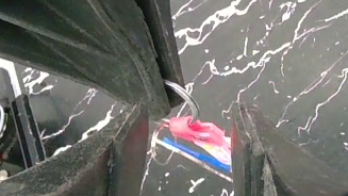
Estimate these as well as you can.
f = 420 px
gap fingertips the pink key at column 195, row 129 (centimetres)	3.1
